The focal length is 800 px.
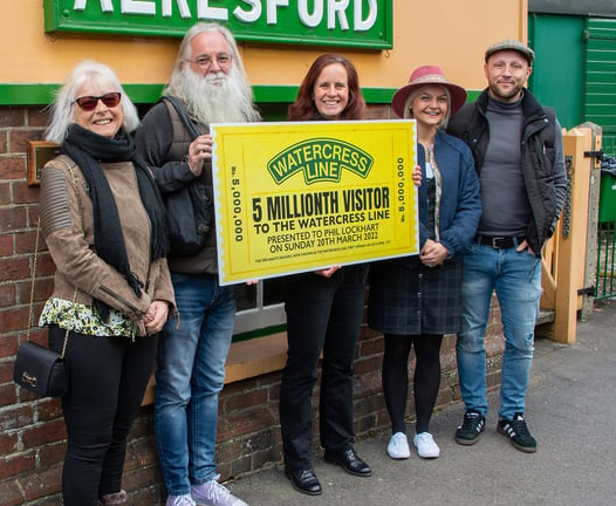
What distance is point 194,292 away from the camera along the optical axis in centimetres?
352

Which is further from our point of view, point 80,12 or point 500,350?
point 500,350

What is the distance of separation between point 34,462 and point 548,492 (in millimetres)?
2516

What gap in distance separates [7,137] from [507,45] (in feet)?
8.69

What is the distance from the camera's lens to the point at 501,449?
4.62 meters

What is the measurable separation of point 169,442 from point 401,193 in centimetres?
165

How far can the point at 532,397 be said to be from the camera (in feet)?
18.1

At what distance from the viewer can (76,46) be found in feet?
11.1

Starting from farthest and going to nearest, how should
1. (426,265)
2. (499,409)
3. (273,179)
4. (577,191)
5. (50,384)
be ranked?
(577,191)
(499,409)
(426,265)
(273,179)
(50,384)

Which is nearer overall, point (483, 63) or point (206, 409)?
point (206, 409)

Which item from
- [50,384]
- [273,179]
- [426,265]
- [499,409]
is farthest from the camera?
[499,409]

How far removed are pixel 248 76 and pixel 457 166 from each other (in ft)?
3.91

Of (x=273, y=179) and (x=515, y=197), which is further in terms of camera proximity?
(x=515, y=197)

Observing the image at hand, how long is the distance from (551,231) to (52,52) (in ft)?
9.00

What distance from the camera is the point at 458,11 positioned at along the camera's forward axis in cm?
511

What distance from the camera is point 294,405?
13.1 ft

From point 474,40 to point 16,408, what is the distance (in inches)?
142

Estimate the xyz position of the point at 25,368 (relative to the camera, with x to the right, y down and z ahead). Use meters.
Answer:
(-1.06, 0.43, 2.97)

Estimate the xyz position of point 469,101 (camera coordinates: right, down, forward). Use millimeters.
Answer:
(1046, -986, 5226)

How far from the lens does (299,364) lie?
395 cm

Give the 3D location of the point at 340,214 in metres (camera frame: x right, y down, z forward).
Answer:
(0.15, -0.18, 3.84)

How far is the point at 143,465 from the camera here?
3.75 metres

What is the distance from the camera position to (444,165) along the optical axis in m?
4.24
